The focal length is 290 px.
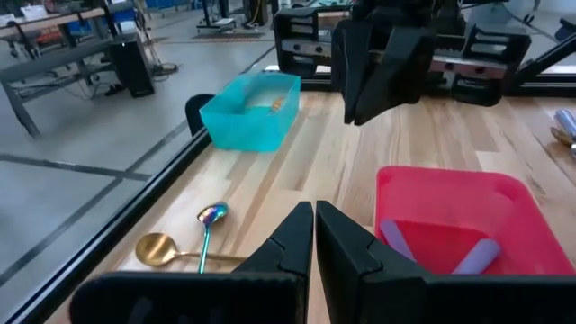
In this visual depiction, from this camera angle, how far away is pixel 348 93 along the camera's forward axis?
0.189 meters

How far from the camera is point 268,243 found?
0.071 metres

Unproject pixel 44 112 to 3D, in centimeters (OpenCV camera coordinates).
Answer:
(-269.0, -57.1, 316.0)

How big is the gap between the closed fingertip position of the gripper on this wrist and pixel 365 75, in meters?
0.137

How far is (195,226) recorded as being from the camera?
1.129ft

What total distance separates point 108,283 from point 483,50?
0.249 metres

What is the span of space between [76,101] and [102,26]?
98.9 cm

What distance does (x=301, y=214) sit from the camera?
0.297 ft

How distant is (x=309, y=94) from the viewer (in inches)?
25.22

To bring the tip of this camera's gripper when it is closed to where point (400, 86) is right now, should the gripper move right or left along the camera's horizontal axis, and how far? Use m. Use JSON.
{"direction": "right", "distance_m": 0.073}

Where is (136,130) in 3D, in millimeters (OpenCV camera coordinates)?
(-1396, -310, 2635)

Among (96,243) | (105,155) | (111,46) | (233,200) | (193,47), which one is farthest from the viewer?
(193,47)

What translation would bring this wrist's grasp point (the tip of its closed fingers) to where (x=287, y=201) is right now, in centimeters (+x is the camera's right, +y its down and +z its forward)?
(-1.3, 2.6, 25.7)

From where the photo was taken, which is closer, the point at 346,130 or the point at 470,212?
the point at 470,212

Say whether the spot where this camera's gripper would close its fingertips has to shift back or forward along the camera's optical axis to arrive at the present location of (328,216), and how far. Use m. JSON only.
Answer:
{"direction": "back", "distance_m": 0.021}

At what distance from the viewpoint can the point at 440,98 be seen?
22.24 inches

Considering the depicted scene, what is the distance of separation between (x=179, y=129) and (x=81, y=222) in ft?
3.744

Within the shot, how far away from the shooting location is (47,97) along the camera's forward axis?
3.494m

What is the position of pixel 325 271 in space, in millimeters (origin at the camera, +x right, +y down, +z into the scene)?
(10, 31, 86)

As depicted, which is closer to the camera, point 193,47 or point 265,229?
point 265,229

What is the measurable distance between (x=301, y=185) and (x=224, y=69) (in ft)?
12.631

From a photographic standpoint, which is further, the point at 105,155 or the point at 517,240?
the point at 105,155

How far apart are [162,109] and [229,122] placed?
9.462ft

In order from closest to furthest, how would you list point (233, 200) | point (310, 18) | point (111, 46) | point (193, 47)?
point (310, 18), point (233, 200), point (111, 46), point (193, 47)

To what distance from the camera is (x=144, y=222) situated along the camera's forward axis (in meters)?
0.356

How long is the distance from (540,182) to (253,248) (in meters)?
0.354

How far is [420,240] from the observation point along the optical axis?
0.972 ft
